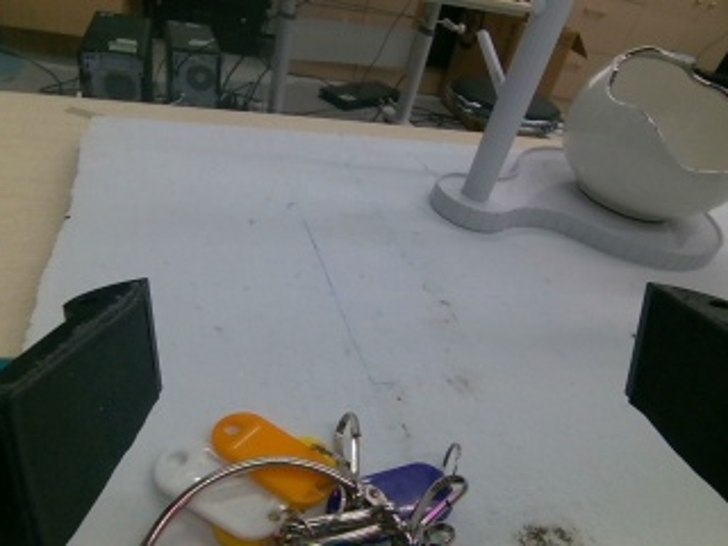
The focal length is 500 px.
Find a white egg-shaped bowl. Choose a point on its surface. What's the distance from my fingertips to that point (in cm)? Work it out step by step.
Where the fingertips would meet: at (385, 305), depth ≈ 11.4 cm
White egg-shaped bowl: at (667, 153), depth ≈ 32.5 cm
Ahead = object depth − fingertip depth = 32.5 − 11.4 = 21.1 cm
Right of the fingertips ≈ 20.5 cm
Down from the fingertips ≈ -8.7 cm
Straight-line distance = √(ahead² + right² + down²) = √(21.1² + 20.5² + (-8.7)²) = 30.7 cm
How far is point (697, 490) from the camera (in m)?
0.209
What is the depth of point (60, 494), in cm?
6.4
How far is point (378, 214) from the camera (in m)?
0.334
